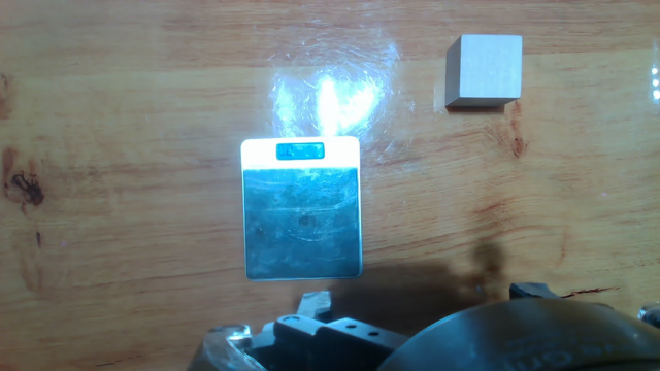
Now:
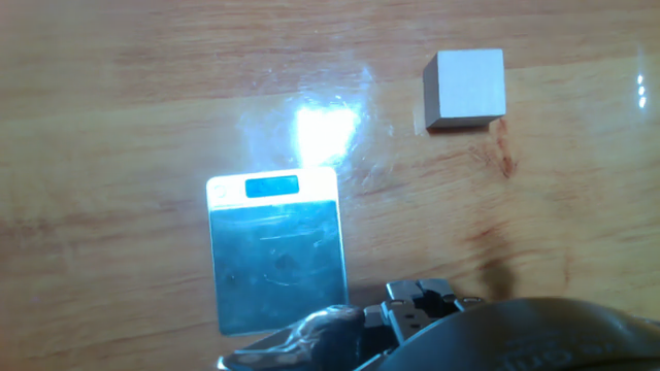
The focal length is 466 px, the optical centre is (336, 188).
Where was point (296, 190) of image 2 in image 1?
[322, 156]
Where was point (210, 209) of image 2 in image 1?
[244, 168]
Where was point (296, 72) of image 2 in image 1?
[328, 46]
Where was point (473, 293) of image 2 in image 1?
[475, 261]
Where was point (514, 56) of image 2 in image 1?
[533, 42]
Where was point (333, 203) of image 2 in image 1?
[355, 170]
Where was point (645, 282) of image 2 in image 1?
[636, 262]
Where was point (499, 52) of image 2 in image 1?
[519, 38]
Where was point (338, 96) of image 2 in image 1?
[365, 71]
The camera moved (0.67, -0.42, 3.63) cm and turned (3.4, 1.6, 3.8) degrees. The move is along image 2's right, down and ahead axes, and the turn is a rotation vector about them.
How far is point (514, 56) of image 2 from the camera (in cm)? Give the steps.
Match in image 1: (533, 42)
Lens distortion: small
Without the rotation = (533, 42) rotated by (-3.4, -1.6, -3.8) degrees = (506, 61)
Disparity in x = 506 - 514 = -8 px, too small to triangulate
Depth ≈ 39.7 cm
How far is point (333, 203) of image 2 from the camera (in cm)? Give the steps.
Match in image 1: (355, 170)
Lens distortion: small
Without the rotation = (355, 170) rotated by (-3.4, -1.6, -3.8) degrees = (342, 197)
Disparity in x = 342 - 333 = 9 px, too small to triangulate
Depth ≈ 37.9 cm
